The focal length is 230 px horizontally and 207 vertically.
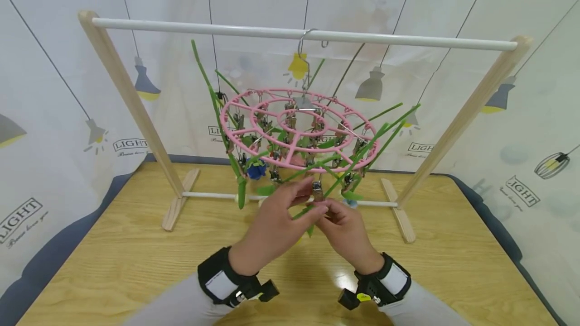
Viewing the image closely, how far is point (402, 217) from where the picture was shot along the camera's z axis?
589 millimetres

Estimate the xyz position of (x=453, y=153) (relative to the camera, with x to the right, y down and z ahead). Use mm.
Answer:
(506, -35, 701)

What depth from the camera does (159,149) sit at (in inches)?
19.08

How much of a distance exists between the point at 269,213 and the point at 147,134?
1.053 ft

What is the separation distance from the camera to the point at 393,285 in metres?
0.342

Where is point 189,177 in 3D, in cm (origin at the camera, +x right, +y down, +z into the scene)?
(-29.4, 4.6, 66.8)

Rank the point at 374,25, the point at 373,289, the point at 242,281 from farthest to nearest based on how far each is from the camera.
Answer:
the point at 374,25, the point at 373,289, the point at 242,281

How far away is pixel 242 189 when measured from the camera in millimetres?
440

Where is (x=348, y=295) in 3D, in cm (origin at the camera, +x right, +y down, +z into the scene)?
(9.4, 23.5, 36.5)

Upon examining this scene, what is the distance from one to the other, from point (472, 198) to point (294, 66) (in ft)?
2.137

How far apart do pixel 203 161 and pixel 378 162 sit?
54.4 cm

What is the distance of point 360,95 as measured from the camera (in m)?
0.583

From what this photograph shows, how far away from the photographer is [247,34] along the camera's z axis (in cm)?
31.5

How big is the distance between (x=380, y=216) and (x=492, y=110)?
431 mm

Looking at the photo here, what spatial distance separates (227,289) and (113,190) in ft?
1.693

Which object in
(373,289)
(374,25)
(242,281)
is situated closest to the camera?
(242,281)

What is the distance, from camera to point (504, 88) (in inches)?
20.54

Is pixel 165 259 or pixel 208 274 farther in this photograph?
pixel 165 259

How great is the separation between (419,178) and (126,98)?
61.3 centimetres

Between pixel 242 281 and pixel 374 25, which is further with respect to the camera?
pixel 374 25

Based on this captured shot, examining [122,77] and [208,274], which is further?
[122,77]

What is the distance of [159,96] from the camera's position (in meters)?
0.538

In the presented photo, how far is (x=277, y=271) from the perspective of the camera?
48.1 centimetres
